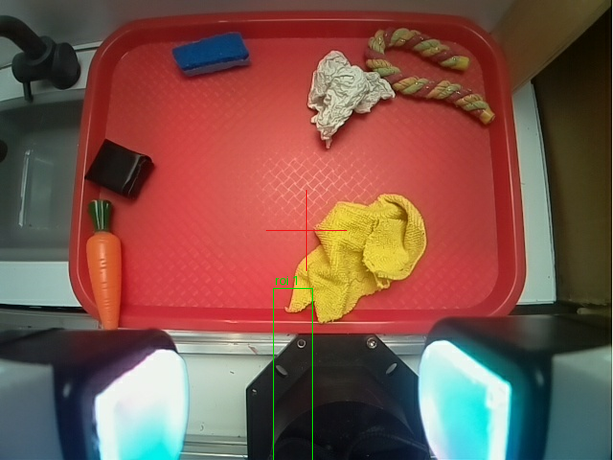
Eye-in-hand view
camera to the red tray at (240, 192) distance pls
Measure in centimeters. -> 28.7 cm
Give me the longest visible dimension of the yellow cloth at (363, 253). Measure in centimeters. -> 12.1 cm
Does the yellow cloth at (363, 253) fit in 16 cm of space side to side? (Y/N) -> Y
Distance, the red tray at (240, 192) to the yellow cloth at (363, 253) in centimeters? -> 12.1 cm
